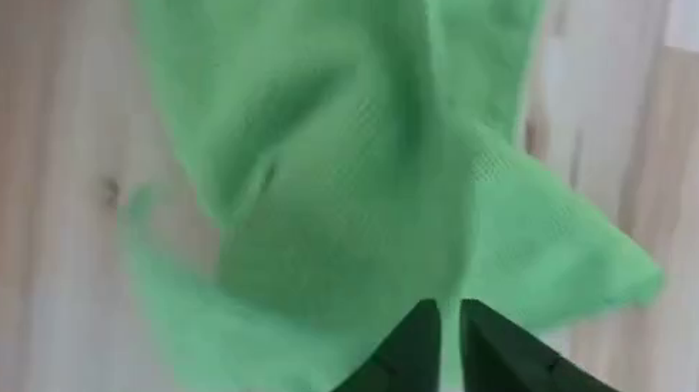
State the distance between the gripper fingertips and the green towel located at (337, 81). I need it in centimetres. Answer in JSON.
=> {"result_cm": 10.4}
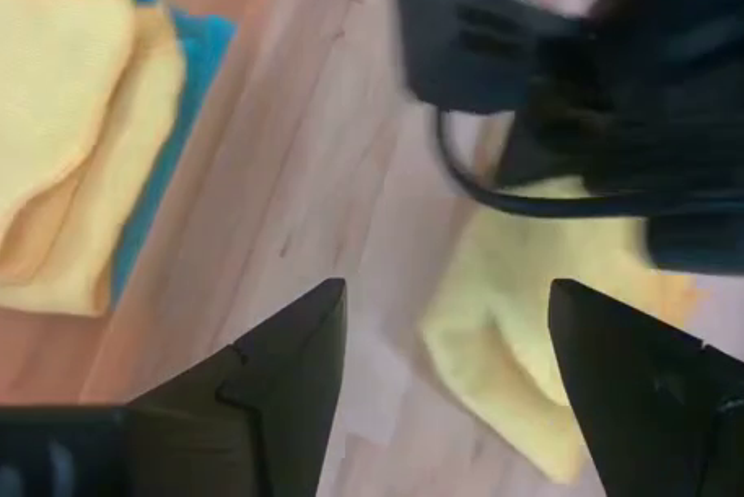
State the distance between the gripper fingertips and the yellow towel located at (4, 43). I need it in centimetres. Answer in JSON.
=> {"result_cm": 24.8}
